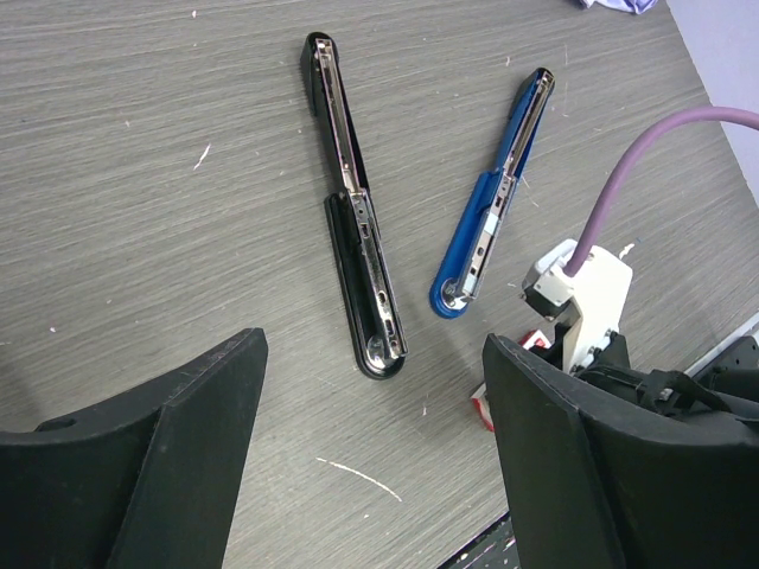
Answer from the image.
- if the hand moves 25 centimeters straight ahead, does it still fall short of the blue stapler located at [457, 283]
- No
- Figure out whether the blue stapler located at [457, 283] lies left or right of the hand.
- The blue stapler located at [457, 283]? right.
